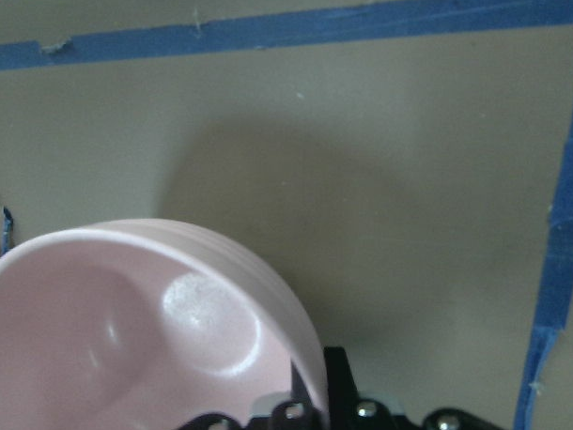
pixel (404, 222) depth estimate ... 14.8 centimetres
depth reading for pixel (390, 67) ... 13.1 centimetres
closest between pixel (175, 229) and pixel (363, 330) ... Pixel (175, 229)
